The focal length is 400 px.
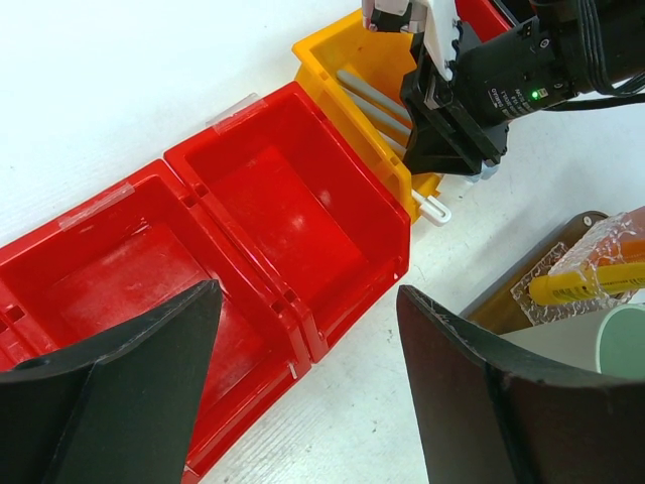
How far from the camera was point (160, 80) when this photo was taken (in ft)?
1.154

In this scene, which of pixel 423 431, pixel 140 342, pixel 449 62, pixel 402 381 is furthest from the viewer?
pixel 402 381

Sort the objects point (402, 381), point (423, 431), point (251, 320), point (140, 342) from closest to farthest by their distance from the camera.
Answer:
point (140, 342)
point (423, 431)
point (251, 320)
point (402, 381)

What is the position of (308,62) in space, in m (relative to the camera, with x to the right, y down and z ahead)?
(-0.009, -0.147, 0.315)

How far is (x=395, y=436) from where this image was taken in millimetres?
343

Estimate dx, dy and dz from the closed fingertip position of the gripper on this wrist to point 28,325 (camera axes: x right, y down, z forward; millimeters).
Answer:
(-151, 25, 60)

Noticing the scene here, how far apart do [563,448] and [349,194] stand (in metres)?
0.288

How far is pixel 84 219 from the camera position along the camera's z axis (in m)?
0.230

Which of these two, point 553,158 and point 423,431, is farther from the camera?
point 553,158

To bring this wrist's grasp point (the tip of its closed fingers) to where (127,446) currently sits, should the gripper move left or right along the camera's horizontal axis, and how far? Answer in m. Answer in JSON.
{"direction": "left", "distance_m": 0.035}

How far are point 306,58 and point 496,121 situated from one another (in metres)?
0.153

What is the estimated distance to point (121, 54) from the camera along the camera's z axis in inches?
13.59

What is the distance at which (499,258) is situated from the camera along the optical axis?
0.434 m

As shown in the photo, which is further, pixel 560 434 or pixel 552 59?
pixel 552 59

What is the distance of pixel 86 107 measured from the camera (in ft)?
1.060

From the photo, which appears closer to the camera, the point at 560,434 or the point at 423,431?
the point at 560,434

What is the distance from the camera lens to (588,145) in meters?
0.542

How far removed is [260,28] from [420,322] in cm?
38.9

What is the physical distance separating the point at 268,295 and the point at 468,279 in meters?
0.244

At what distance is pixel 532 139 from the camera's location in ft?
1.652

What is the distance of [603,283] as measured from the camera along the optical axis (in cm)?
32.1

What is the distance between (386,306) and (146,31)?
0.336m

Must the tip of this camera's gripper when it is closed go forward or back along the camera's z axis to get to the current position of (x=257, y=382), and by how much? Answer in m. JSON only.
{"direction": "forward", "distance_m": 0.129}

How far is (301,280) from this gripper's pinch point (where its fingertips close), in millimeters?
198

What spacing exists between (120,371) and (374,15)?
0.805ft

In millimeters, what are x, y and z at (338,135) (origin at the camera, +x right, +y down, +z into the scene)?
(14, -86, 306)

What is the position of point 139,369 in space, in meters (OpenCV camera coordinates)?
(-0.039, 0.027, 0.086)
